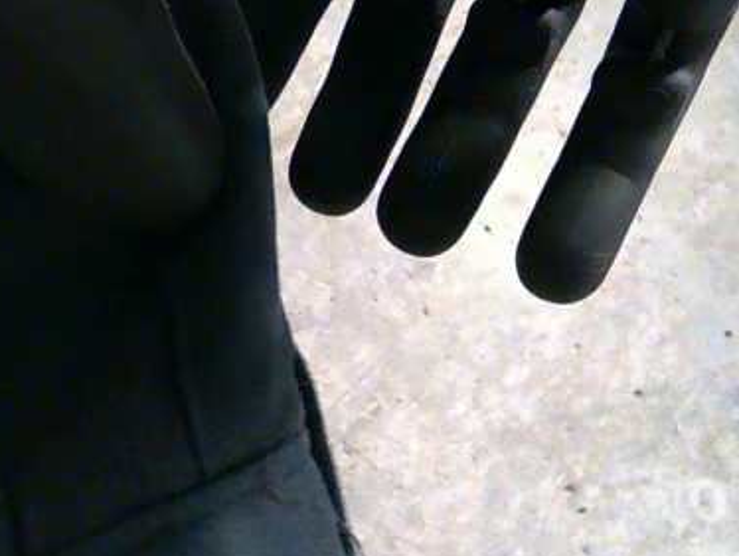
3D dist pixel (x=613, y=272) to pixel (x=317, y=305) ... 333 millimeters.
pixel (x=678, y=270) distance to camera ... 897 millimeters.
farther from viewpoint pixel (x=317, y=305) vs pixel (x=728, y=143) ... Pixel (x=728, y=143).
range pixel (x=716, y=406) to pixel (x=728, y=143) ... 322 millimeters.
